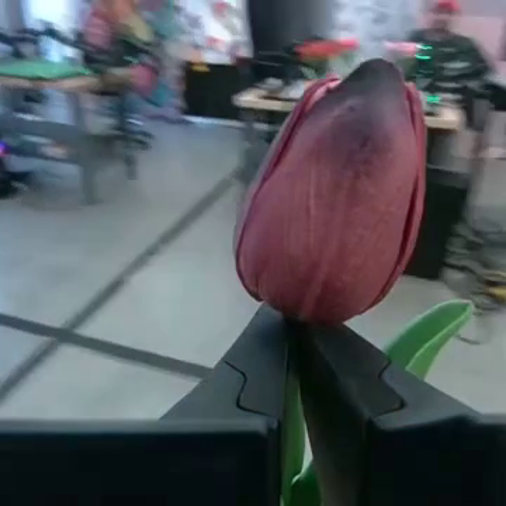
What is the real-world size of the dark maroon tulip at its longest? Give it in m.
Answer:
I make the dark maroon tulip about 0.052 m.
The dark maroon tulip width? Give it in m.
Answer:
Approximately 0.034 m.
In this picture, how far from the camera is the dark maroon tulip? Give it in m.
Answer:
Close to 0.087 m.
